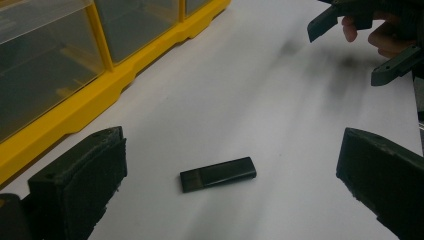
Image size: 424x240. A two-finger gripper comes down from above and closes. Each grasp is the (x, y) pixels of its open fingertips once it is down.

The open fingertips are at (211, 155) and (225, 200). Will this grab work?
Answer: Yes

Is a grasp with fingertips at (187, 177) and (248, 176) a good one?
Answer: No

